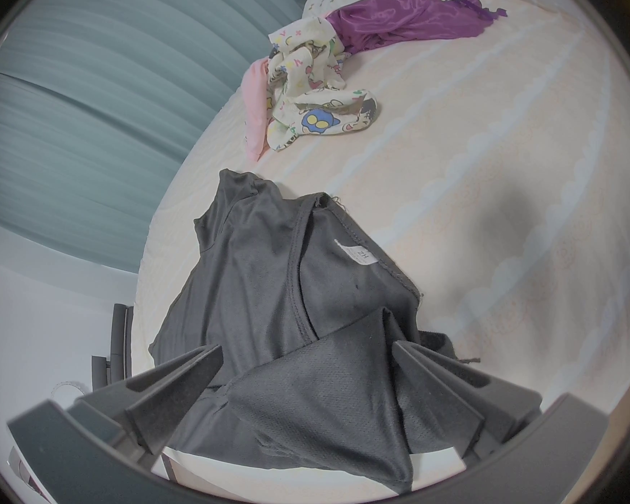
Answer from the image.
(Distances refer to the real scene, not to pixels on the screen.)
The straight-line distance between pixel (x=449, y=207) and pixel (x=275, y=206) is 153 mm.
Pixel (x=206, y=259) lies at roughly 278 mm from the camera.
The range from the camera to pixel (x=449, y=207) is 114 mm.
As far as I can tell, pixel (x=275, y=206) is 184 mm from the camera.
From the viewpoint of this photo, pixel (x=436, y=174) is 125 mm away.
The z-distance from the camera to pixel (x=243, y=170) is 306 mm.
